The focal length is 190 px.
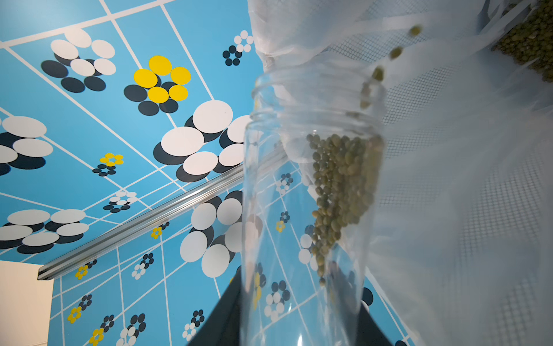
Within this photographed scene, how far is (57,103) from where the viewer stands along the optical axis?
0.313 meters

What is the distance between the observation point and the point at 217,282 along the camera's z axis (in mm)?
490

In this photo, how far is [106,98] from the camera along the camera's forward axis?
0.335 meters

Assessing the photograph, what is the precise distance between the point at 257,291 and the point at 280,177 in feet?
0.133

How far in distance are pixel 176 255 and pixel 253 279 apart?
2.007 feet

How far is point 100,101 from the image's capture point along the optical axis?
0.335 m

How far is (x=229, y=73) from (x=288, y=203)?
1.306 ft

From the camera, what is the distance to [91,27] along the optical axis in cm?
26.5

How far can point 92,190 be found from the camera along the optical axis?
0.458 metres

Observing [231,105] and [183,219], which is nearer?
[231,105]

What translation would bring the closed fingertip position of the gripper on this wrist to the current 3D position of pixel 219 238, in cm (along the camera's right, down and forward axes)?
(-19.0, 15.1, 45.5)

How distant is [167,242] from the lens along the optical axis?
22.54 inches

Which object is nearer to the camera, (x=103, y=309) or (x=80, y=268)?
(x=103, y=309)

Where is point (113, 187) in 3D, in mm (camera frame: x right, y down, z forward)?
(-427, 57, 477)

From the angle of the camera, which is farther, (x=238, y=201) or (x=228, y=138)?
(x=238, y=201)

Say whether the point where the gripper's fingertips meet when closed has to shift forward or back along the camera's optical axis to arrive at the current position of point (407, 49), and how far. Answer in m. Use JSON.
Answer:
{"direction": "forward", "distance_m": 0.104}

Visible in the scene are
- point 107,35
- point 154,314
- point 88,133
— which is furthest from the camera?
point 154,314

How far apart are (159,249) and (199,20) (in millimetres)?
572

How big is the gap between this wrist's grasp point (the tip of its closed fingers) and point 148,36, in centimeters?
37.3

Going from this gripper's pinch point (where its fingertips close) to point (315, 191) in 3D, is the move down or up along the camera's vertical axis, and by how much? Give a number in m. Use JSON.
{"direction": "up", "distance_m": 0.042}

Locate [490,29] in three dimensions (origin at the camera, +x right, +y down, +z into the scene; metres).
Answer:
(0.225, -0.136, 0.211)

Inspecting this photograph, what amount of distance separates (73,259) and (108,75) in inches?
23.16

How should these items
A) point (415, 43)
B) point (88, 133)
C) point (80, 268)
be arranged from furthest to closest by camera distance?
point (80, 268), point (88, 133), point (415, 43)

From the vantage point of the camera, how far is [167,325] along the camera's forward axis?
466 millimetres

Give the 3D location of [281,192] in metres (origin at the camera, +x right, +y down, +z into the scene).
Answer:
(-0.001, 0.010, 0.067)

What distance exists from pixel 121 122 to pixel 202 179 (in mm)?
260

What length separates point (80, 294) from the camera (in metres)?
0.546
